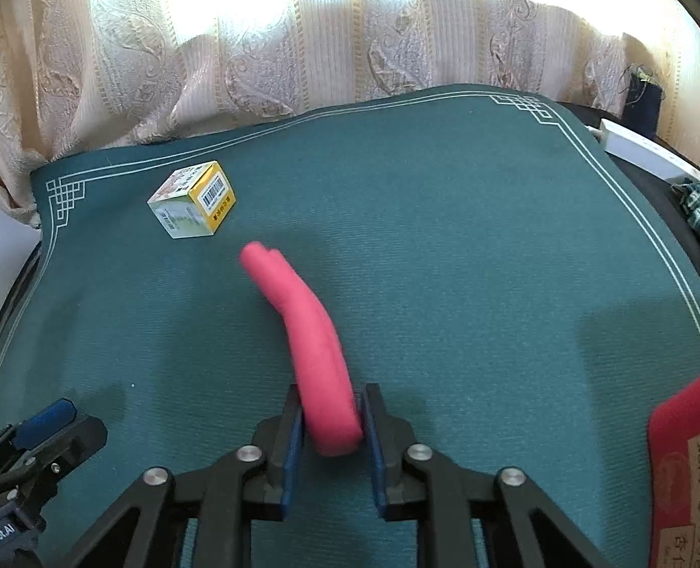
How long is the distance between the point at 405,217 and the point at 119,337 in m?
0.222

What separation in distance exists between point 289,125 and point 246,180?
0.124 metres

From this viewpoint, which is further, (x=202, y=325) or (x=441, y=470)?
(x=202, y=325)

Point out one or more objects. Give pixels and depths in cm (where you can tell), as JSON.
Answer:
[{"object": "small carton", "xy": [193, 205], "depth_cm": 20.4}, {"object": "red box", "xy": [693, 501]}]

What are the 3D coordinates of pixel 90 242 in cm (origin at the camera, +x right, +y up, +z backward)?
(-32.8, 6.4, -29.2)

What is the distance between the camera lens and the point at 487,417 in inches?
4.42

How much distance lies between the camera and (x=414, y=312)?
15.2 cm

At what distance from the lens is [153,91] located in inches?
11.16

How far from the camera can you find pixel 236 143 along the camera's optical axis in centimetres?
34.8

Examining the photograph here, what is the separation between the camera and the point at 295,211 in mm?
224

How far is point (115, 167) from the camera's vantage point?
1.151 feet

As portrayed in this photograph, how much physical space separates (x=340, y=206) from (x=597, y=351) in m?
0.186

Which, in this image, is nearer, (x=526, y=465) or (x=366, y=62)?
(x=526, y=465)

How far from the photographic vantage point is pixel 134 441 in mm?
128

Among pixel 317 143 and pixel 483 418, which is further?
pixel 317 143

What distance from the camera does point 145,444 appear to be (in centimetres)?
12.6

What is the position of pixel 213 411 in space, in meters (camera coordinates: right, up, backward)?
(-0.068, -0.063, -0.135)

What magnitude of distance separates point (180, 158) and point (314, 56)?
8.90 inches
